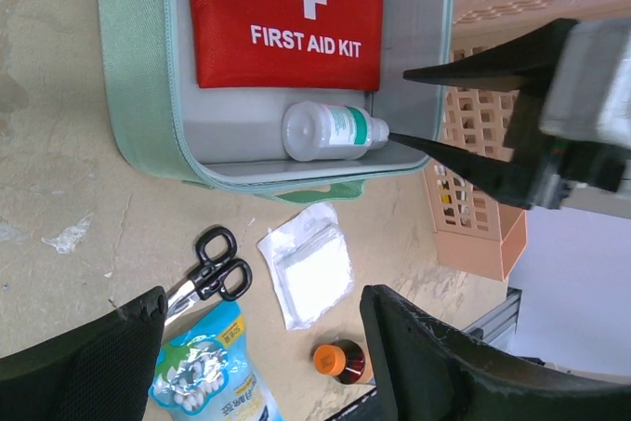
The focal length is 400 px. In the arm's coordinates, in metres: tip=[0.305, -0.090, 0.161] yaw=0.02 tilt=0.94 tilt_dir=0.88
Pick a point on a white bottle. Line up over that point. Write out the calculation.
White bottle: pixel (329, 132)
Spot straight below the gripper: (123, 235)
Error right in the image ≈ 0.136 m
Error up in the image ≈ 0.069 m
Image right, in the arm's axes = (cos(yaw), sin(yaw)) = (cos(0.02), sin(0.02)) = (1.000, 0.020)
Image up, in the arm's axes = (-sin(yaw), cos(yaw)) = (-0.020, 1.000)
Move = error right × image right + error up × image up = 0.136 × (1.000, 0.020) + 0.069 × (-0.020, 1.000) = (0.135, 0.072) m
Target = tip + move = (0.305, -0.090) + (0.135, 0.072) = (0.440, -0.018) m
Length of the move = √(0.135² + 0.072²) = 0.153 m
Lined up before moving (within 0.02 m)? 0.153 ≥ 0.02, so no
